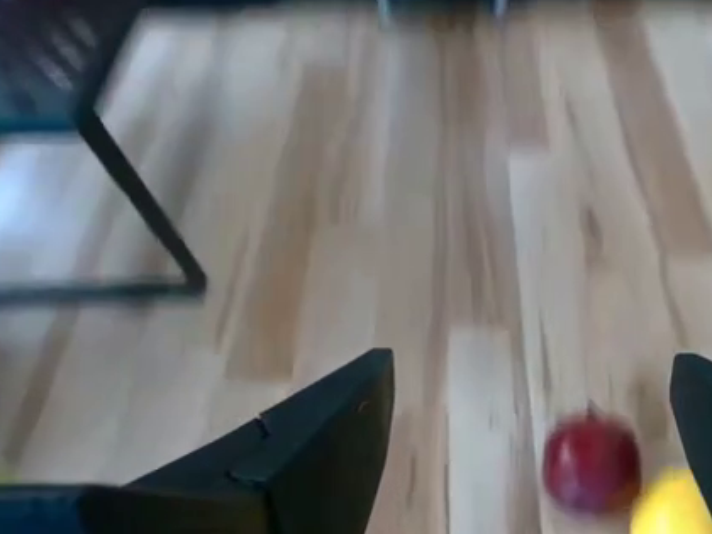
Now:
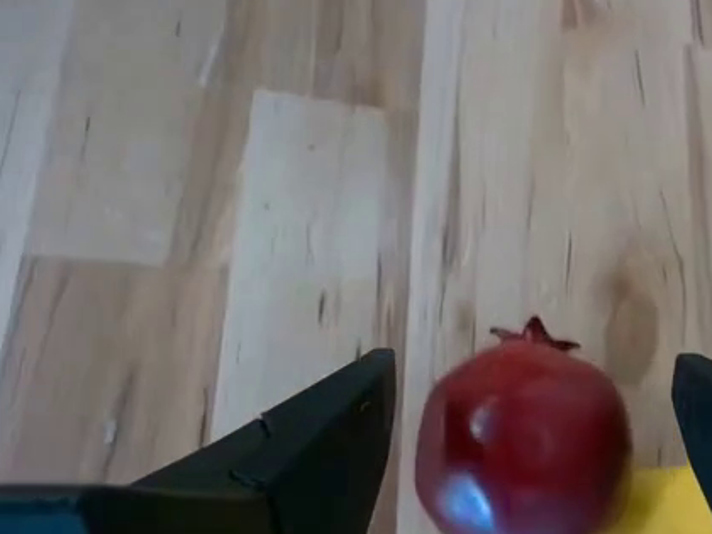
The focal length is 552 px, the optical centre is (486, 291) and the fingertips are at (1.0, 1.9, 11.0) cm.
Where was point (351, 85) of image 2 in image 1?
[489, 315]
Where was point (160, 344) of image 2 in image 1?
[423, 447]
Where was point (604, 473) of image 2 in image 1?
[626, 471]
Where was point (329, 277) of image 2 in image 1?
[492, 406]
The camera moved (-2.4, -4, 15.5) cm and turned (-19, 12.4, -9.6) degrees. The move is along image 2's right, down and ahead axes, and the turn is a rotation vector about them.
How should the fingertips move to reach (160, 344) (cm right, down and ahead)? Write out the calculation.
Same point in image 1: (423, 447)
Lens distortion: small
With the camera's turn undone = (423, 447) rotated by (19, -12.4, 9.6) degrees = (290, 240)
Disparity in x = 290 - 160 = 130 px
Pixels from centre = 290 - 486 = -196 px
Depth = (focal length * move right - pixels from centre * move ahead) / disparity = (552 * (-2.4) - (-196) * 15.5) / 130 = (-1324.8 - (-3038)) / 130 = 1713.2 / 130 = 13.2 cm
Right of the camera = (x - centre x) * depth / focal length = (160 - 486) * 13.2 / 552 = -7.8 cm
Down from the camera = (y - centre y) * depth / focal length = (344 - 291) * 13.2 / 552 = 1.3 cm
From the fingertips = (right, down, depth) - fingertips = (-7.8, 1.3, 13.2) - (1.0, 1.9, 11.0) = (-8.8, -0.6, 2.2) cm
Between the fingers? no
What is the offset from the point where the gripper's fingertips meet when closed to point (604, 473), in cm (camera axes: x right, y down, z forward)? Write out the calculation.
Same point in image 1: (626, 471)
Lens distortion: small
With the camera's turn undone = (626, 471) rotated by (19, -12.4, 9.6) degrees = (485, 289)
Disparity in y = 289 - 473 = -184 px
Pixels from centre = 289 - 291 = -2 px
Depth = (focal length * move down - pixels from centre * move ahead) / disparity = (552 * (-4) - (-2) * 15.5) / (-184) = (-2208 - (-31)) / (-184) = -2177 / (-184) = 11.8 cm
Right of the camera = (x - centre x) * depth / focal length = (604 - 486) * 11.8 / 552 = 2.5 cm
Down from the camera = (y - centre y) * depth / focal length = (473 - 291) * 11.8 / 552 = 3.9 cm
From the fingertips = (right, down, depth) - fingertips = (2.5, 3.9, 11.8) - (1.0, 1.9, 11.0) = (1.5, 2.0, 0.8) cm
Between the fingers? no
